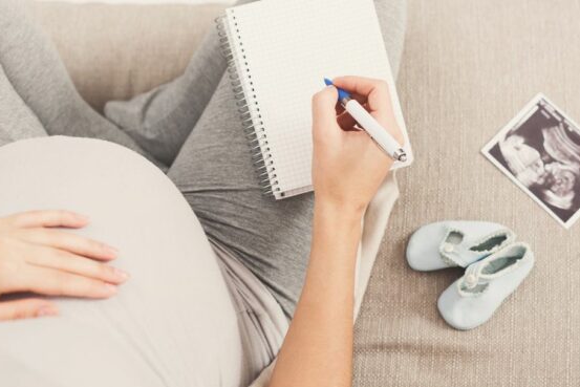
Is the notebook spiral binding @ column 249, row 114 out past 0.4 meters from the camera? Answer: Yes
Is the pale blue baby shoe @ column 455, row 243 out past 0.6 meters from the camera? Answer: Yes
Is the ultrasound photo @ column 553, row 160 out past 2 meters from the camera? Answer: No
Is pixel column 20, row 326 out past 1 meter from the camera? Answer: No
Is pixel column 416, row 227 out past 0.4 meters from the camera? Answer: Yes
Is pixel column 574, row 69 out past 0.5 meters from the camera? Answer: Yes
